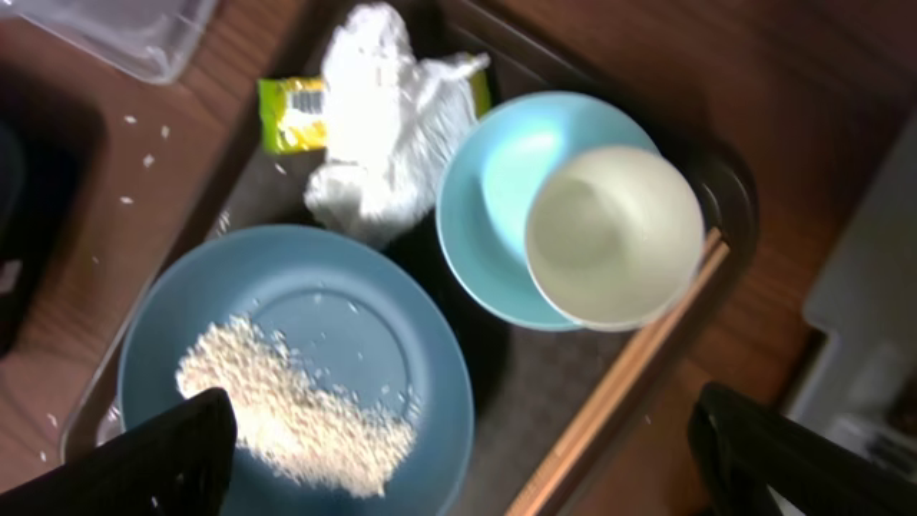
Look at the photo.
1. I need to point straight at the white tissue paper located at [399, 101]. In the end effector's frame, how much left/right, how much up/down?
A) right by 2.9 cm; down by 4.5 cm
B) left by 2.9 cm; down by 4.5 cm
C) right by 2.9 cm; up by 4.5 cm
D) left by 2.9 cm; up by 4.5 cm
D
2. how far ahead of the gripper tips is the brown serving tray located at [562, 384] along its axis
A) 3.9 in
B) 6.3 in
B
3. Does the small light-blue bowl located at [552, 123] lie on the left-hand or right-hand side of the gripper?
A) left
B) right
B
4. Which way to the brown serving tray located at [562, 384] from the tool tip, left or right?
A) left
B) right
B
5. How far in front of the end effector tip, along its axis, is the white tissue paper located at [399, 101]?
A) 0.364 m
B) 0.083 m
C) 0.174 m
C
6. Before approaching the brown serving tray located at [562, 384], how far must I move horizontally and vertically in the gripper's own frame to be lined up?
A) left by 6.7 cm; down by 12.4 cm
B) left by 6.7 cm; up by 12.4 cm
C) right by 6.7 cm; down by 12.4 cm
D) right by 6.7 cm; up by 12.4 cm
C
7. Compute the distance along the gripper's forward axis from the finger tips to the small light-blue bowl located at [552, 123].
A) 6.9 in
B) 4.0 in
A
